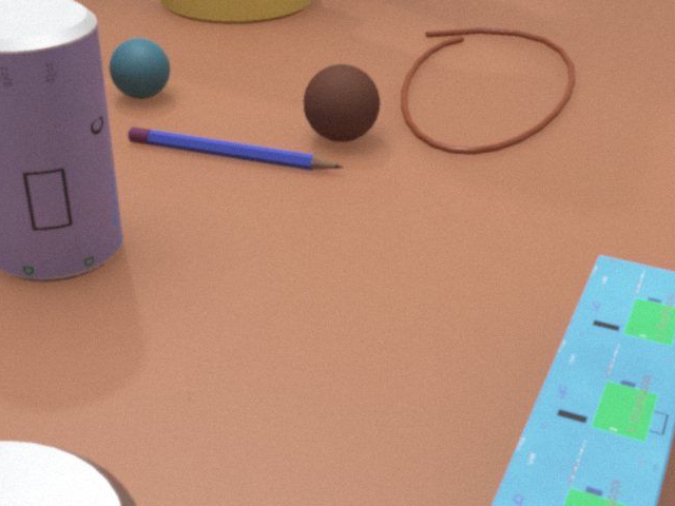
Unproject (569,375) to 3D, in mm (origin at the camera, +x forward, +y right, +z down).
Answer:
(368, 85, 45)

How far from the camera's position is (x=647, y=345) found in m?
0.385

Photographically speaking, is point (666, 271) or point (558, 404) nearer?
point (558, 404)

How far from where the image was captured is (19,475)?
22.1 cm

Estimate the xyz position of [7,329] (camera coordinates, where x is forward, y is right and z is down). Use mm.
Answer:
(452, -148, 34)

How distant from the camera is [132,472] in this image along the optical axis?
37.6 centimetres

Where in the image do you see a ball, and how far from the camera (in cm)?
(139, 67), 64.8 cm

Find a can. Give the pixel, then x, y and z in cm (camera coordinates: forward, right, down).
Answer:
(37, 135), at (44.1, -13.2, -5.2)

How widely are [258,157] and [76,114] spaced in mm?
160

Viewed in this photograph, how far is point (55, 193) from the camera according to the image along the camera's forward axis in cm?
45.8

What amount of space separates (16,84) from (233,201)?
0.156 meters

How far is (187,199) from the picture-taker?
0.557 metres

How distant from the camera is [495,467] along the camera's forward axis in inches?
14.98

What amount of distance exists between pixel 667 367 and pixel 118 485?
0.228 m

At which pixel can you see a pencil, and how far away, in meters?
(229,149), 0.596 meters

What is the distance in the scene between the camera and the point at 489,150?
1.996 ft

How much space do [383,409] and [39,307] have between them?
172 mm

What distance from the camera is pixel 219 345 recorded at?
444 mm
